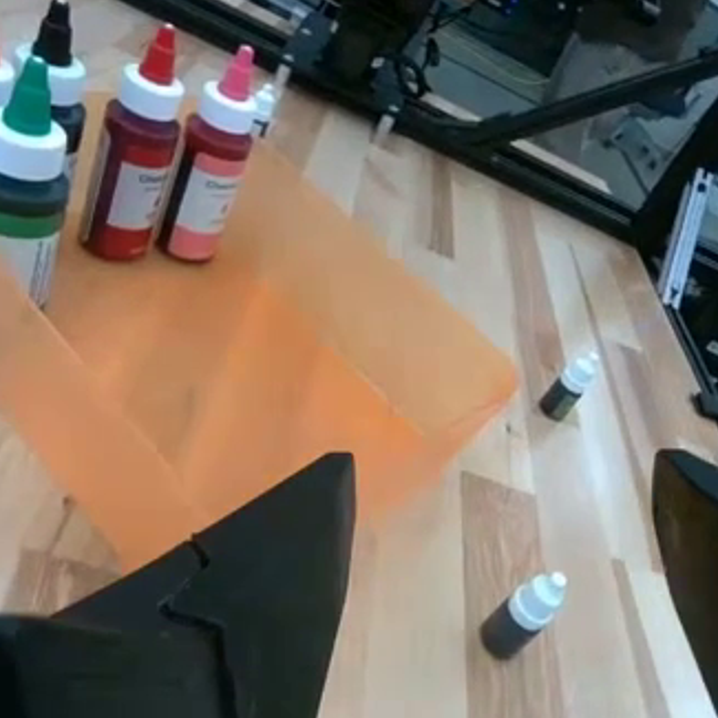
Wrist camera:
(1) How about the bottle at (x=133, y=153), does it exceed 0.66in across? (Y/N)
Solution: Y
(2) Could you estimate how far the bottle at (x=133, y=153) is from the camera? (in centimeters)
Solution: 34.4
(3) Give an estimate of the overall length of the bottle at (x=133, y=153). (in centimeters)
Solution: 12.2
